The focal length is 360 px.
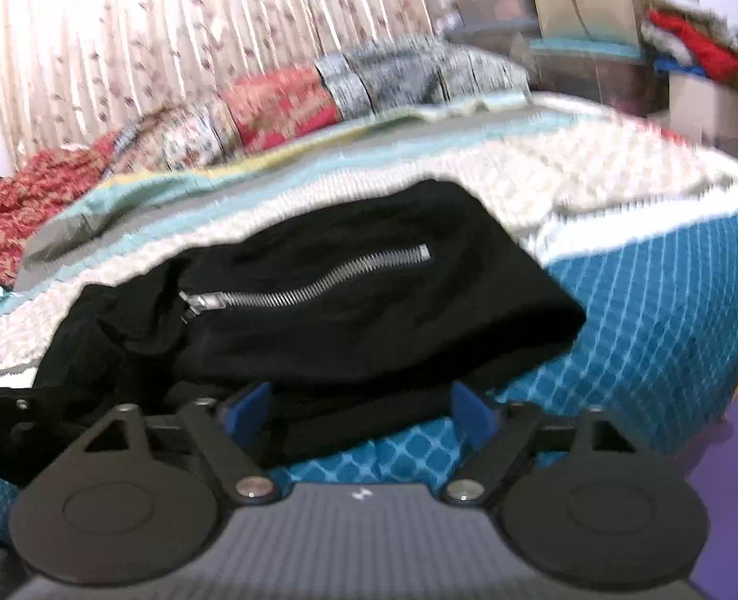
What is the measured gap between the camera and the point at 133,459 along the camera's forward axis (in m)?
0.055

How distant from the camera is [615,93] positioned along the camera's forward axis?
0.563m

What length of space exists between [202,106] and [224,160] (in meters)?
0.366

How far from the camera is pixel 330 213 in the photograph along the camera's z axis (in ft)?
0.884

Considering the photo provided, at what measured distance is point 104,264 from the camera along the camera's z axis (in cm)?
49.4

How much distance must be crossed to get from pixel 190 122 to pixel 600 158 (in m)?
0.835

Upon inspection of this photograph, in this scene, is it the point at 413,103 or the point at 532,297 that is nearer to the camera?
the point at 532,297

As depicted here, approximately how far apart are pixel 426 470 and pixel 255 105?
2.622ft

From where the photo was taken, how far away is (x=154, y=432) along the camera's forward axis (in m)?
0.074

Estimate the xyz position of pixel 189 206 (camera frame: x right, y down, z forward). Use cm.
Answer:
(-33.6, -17.7, 59.7)

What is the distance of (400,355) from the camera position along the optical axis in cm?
15.8

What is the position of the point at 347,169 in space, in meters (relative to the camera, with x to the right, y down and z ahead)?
(-0.030, -0.188, 0.491)

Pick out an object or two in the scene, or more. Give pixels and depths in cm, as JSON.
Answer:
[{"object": "pale curtain", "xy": [127, 64], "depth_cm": 96.1}, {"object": "bed", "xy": [653, 337], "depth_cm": 14.6}, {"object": "black pants", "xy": [368, 304], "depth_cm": 19.4}, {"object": "silver zipper", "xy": [311, 291], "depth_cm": 21.4}]

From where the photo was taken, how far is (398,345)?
164 mm

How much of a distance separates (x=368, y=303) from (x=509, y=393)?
0.288 feet

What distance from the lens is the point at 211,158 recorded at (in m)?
0.686

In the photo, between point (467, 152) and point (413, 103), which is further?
point (413, 103)
